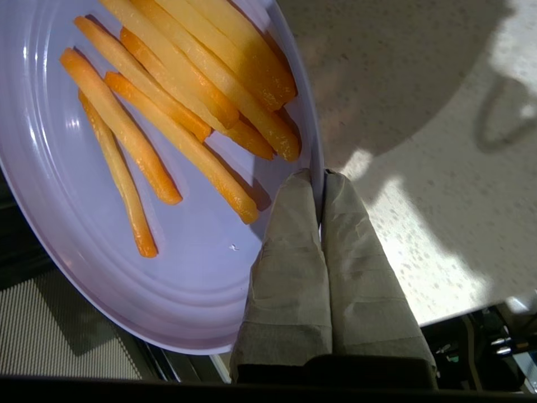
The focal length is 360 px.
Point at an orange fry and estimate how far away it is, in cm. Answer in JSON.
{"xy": [79, 69], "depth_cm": 16.8}
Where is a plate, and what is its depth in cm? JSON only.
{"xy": [171, 297], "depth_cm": 18.3}
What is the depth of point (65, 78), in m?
0.185
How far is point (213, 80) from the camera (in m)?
0.134
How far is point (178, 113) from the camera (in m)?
0.148
